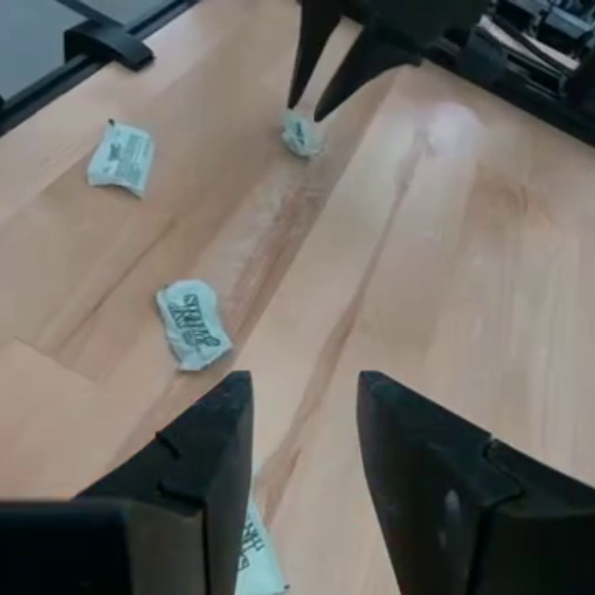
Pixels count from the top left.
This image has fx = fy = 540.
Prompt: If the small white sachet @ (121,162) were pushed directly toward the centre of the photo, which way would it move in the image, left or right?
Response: right

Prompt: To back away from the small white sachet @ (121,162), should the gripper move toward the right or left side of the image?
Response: right

